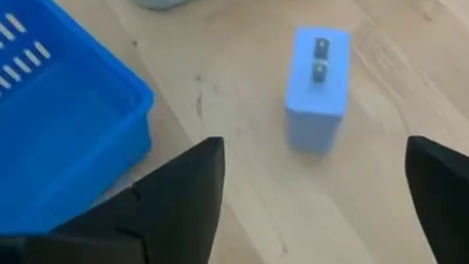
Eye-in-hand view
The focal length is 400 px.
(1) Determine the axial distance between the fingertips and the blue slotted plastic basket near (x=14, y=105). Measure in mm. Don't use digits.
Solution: one hundred sixteen millimetres
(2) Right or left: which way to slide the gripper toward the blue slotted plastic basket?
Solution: left
